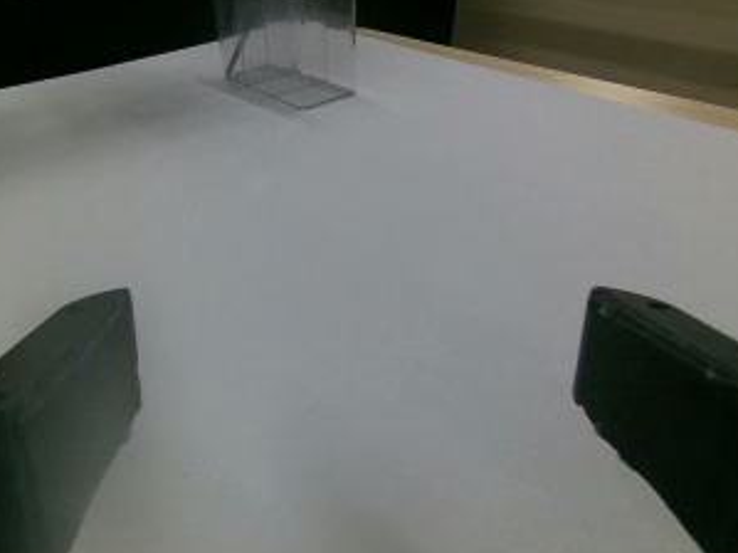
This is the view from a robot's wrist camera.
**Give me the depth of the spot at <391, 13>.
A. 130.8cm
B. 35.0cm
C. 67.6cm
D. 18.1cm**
A

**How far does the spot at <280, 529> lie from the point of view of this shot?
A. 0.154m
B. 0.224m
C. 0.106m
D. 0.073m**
A

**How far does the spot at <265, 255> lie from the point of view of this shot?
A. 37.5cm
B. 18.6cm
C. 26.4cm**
C

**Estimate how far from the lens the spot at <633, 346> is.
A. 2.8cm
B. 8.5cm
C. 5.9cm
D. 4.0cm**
B

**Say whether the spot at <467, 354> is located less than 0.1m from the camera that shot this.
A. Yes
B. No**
B

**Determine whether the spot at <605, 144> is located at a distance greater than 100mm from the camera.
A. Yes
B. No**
A

